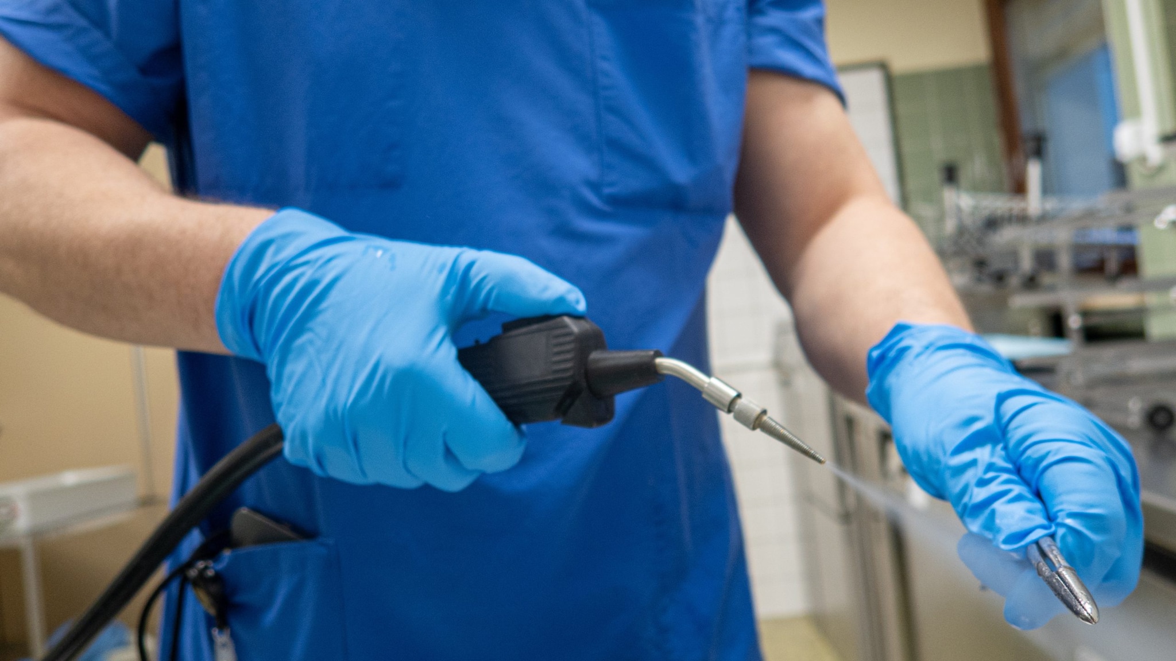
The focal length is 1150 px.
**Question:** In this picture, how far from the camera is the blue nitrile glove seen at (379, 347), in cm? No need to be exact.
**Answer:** Somewhere near 56 cm.

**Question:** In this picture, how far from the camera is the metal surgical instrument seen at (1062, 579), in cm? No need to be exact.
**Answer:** Somewhere near 44 cm.

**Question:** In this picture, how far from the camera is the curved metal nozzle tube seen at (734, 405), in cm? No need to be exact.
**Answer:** Somewhere near 51 cm.

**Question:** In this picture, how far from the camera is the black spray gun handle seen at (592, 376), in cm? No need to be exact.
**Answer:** Somewhere near 54 cm.

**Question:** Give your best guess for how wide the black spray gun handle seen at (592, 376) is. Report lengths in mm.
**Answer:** Something like 47 mm.

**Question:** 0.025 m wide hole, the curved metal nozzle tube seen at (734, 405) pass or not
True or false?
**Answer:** true

